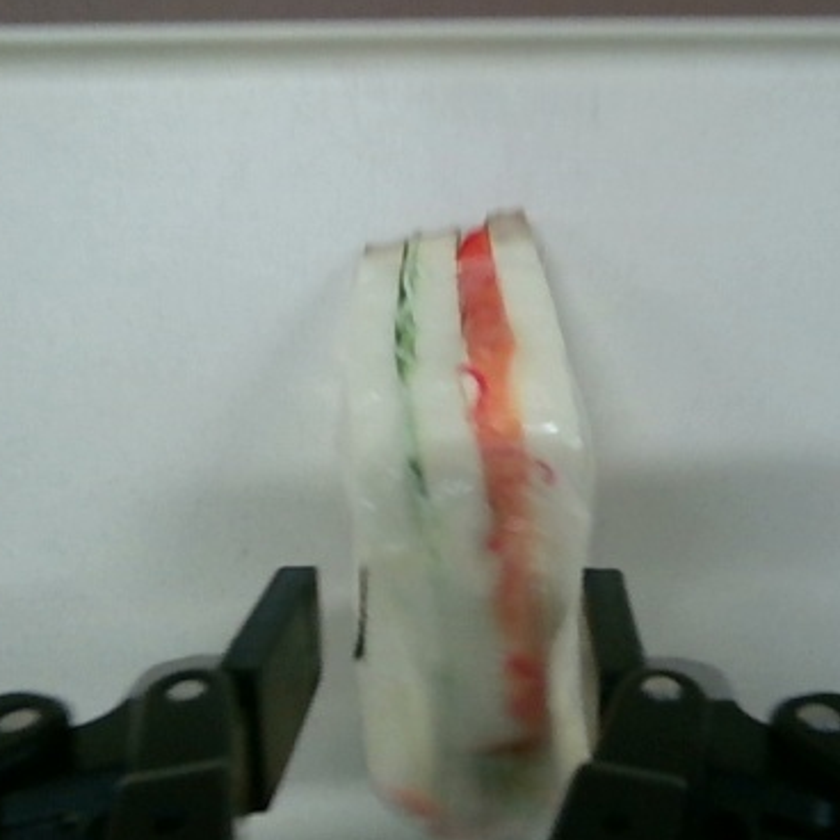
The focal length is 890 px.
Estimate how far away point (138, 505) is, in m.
0.233
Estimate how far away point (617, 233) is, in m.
0.251
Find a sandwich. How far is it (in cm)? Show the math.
Pixel: (471, 523)
Edges: (353, 534), (592, 518)
Apparent size = √((592 - 353)² + (534 - 518)²) = 240 px
Actual size ≈ 4.7 cm
Distance = focal length · actual size / apparent size = 890 · 4.7 / 240 = 17.4 cm
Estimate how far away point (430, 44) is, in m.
0.245
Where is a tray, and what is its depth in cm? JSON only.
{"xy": [58, 224], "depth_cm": 23.3}
